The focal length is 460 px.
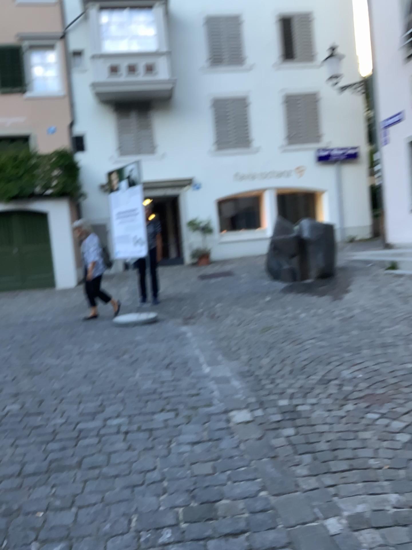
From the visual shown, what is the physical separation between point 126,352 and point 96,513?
2.54m

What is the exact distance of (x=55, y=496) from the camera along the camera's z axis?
224cm

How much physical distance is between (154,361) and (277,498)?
2.34 m

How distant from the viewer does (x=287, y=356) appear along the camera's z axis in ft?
13.4

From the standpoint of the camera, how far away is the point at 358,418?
274 cm

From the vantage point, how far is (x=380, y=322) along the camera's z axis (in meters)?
4.77

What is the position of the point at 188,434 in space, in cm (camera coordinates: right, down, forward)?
(-10, 99, 278)

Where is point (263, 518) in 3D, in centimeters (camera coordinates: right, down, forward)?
(25, 105, 195)

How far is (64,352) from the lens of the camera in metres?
4.74

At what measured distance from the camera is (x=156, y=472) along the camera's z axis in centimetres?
237

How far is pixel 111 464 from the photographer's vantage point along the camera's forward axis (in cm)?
249

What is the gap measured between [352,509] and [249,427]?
918mm

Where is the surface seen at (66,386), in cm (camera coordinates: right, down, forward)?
(-112, 95, 374)

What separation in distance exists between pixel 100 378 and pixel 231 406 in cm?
130

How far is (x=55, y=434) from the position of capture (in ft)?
9.56

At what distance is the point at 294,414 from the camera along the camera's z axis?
9.51 feet
